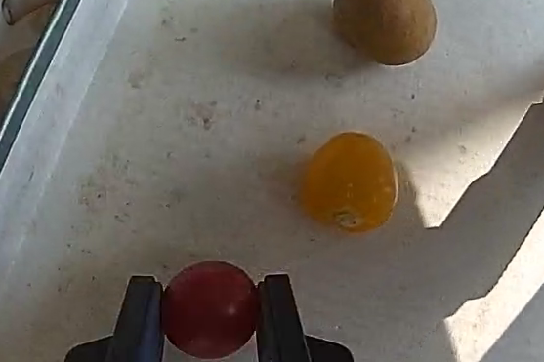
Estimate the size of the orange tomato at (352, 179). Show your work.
Physical span ≈ 2.1 cm
Endpoints: (335, 226), (369, 136)
Span in the image = √((369 − 335)² + (226 − 136)²) = 96 px
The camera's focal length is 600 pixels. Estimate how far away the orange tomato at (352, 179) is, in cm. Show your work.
Depth = focal length × physical span / span in the image = 600 × 2.1 / 96 = 13.1 cm
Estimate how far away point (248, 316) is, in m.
0.114
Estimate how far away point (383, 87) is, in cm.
15.1
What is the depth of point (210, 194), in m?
0.142
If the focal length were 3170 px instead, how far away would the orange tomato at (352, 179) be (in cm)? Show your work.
Depth = focal length × physical span / span in the image = 3170 × 2.1 / 96 = 69.3 cm
